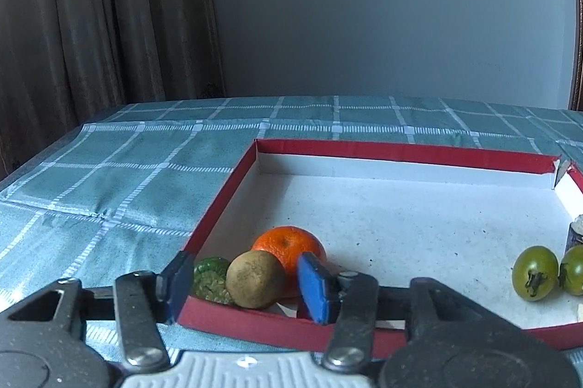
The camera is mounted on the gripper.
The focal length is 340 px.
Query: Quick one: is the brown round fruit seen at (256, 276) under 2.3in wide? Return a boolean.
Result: true
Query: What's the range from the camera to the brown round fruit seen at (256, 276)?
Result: 152mm
